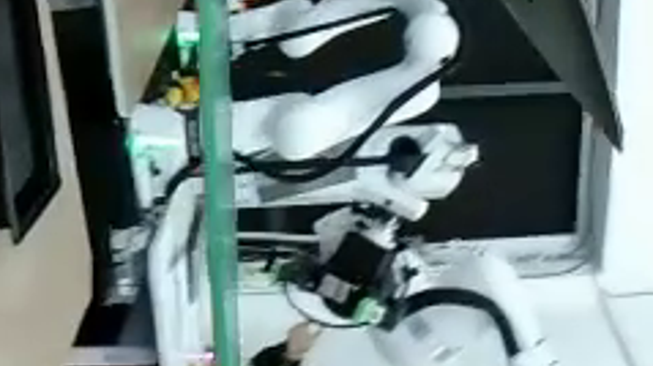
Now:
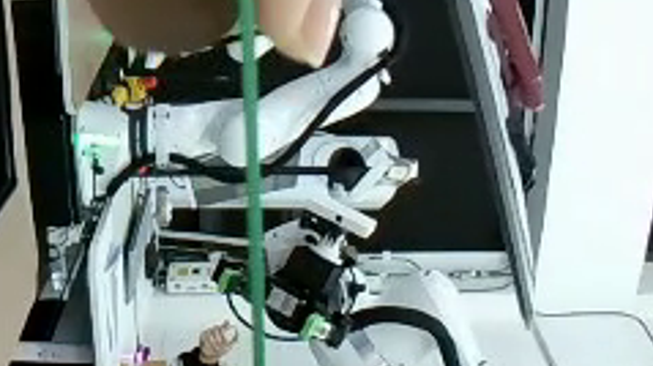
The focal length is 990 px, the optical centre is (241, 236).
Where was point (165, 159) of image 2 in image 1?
[222, 157]
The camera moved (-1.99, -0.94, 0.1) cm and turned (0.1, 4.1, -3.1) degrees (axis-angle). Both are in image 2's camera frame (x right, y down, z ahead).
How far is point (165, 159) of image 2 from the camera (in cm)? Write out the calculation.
Match in image 1: (222, 157)
Lens distortion: small
Corrected for the turn = (222, 157) rotated by (-0.1, -4.1, 3.1) degrees = (155, 156)
Shift in x = 155 - 165 = -10 px
Pixels from centre = 155 - 241 = -86 px
Depth = (focal length · move right - pixels from centre · move ahead) / shift = (990 · (-1.99) - (-86) · 0.1) / (-10) = (-1970.1 - (-8.6)) / (-10) = -1961.5 / (-10) = 196.2 cm
